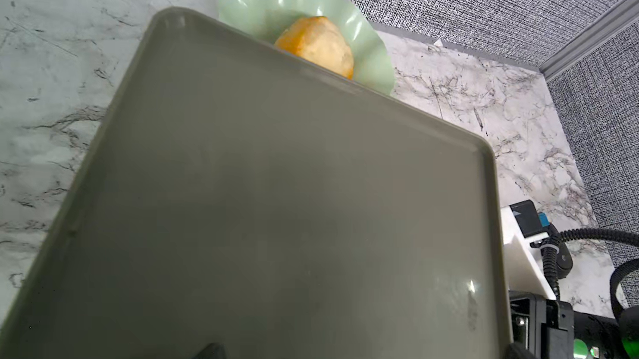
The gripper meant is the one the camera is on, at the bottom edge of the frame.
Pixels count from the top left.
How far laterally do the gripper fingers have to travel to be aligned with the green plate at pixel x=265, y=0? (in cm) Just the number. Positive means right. -11.3
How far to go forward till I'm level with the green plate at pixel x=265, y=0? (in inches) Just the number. 14.1
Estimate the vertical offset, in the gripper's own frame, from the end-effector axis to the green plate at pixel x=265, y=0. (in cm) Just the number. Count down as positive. -12.5
